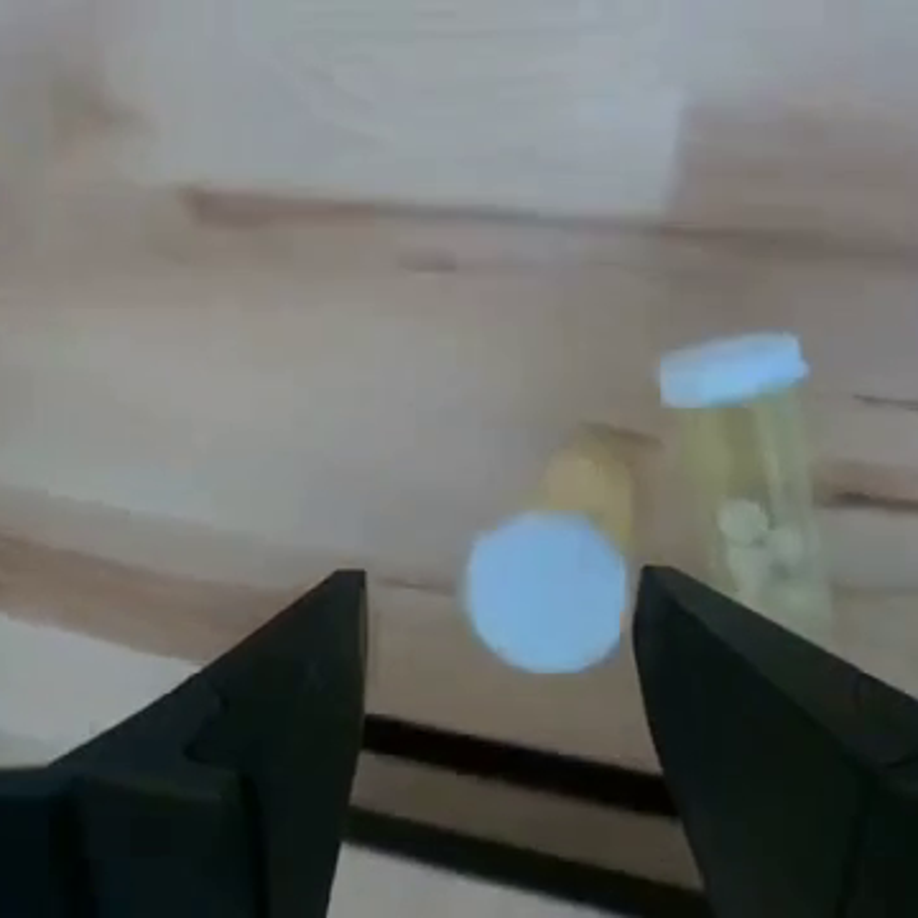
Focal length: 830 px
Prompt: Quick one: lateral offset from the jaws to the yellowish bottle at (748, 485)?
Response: Right: 6.0 centimetres

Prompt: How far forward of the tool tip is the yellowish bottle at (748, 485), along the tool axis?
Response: 7.1 centimetres

